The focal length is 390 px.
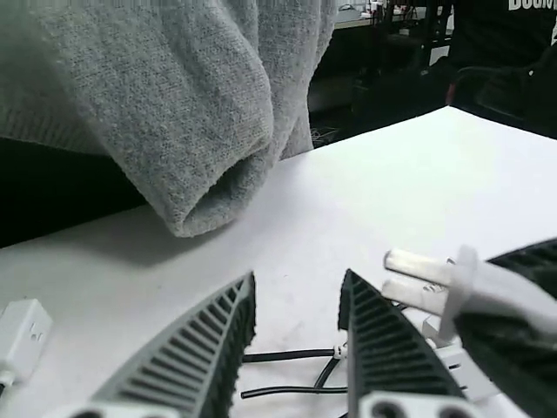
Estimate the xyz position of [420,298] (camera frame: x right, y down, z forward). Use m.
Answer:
(0.040, 0.025, 0.106)

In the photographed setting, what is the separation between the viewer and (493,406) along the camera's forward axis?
0.217 metres

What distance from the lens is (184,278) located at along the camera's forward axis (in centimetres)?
28.4

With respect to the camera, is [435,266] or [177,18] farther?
[177,18]

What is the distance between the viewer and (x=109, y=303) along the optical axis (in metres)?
0.266

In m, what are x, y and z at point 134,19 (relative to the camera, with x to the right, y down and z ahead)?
(-0.092, -0.124, 0.266)

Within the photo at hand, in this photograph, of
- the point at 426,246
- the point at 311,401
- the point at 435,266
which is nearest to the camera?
the point at 435,266

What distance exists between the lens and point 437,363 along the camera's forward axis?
87 millimetres

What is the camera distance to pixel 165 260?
0.977ft

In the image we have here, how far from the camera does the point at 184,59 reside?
0.282 meters

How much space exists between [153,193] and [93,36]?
113 mm

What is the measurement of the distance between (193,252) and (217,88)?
0.125 meters

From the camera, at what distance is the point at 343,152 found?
1.388 feet

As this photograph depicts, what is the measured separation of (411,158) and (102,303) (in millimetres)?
324

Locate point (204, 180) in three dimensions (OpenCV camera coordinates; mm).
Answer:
(-52, -19, 301)

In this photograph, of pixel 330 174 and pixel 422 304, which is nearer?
pixel 422 304

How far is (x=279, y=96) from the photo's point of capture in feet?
1.134

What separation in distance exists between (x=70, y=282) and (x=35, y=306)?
0.031m

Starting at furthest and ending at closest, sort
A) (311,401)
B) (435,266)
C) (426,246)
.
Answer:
(426,246) > (311,401) > (435,266)

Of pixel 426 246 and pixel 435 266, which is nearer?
pixel 435 266

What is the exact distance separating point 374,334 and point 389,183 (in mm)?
301

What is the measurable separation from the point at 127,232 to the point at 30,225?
0.128 metres

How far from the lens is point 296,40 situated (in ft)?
1.109
